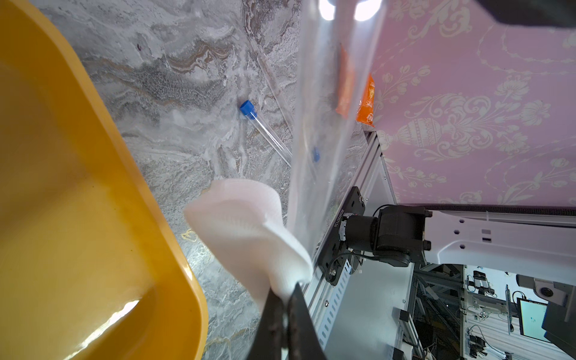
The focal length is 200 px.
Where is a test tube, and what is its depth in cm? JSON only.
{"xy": [247, 108], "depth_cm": 24.7}
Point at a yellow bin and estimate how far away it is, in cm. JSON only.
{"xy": [100, 291], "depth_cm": 15.1}
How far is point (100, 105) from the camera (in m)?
0.11
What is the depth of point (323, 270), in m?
0.36
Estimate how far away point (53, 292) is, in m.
0.14
